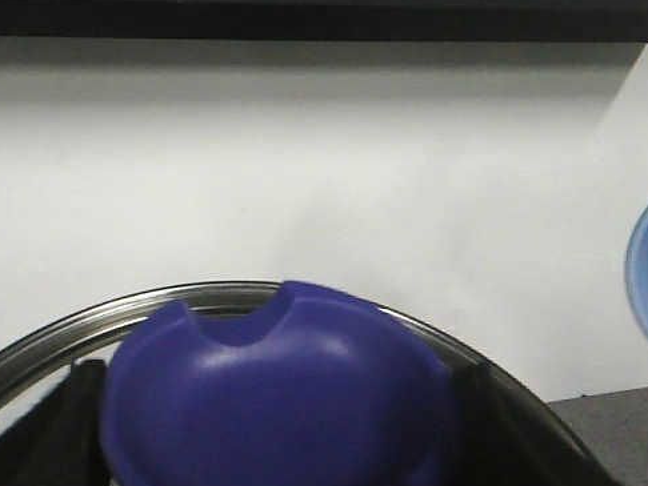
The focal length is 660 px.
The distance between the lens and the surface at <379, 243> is 44.7 cm.
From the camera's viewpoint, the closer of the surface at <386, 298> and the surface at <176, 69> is the surface at <176, 69>.
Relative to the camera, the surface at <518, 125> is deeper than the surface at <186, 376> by 34.3 cm.
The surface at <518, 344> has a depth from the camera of 52.1 cm.
